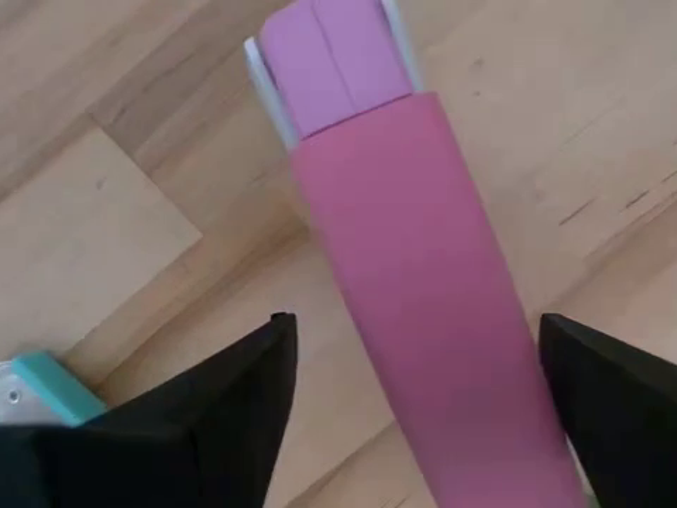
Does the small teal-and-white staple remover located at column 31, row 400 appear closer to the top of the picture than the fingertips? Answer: No.
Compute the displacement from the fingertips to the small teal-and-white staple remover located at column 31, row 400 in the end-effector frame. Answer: 11 centimeters left, 3 centimeters down and 1 centimeter forward in the hand's frame.
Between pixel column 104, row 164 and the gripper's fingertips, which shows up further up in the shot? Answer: In the shot, pixel column 104, row 164 appears further up.
